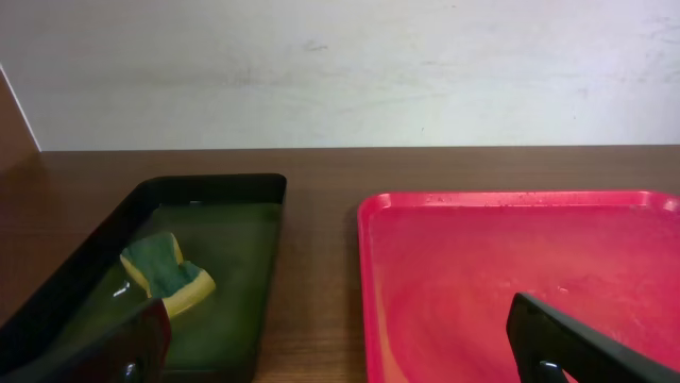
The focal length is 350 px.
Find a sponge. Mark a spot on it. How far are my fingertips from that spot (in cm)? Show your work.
Where the fingertips would meet: pixel (337, 315), depth: about 9.5 cm
Sponge: pixel (173, 280), depth: about 30.3 cm
Forward = object depth - fingertip depth = 30.3 - 9.5 = 20.8 cm
Right of the fingertips: about -14.7 cm
Down from the fingertips: about 4.4 cm
Straight-line distance = sqrt(forward^2 + right^2 + down^2) = sqrt(20.8^2 + (-14.7)^2 + 4.4^2) = 25.8 cm
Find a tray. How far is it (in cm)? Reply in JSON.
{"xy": [579, 248], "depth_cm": 37.5}
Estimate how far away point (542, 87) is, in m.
0.57
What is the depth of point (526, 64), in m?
0.55
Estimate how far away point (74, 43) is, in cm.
53.1
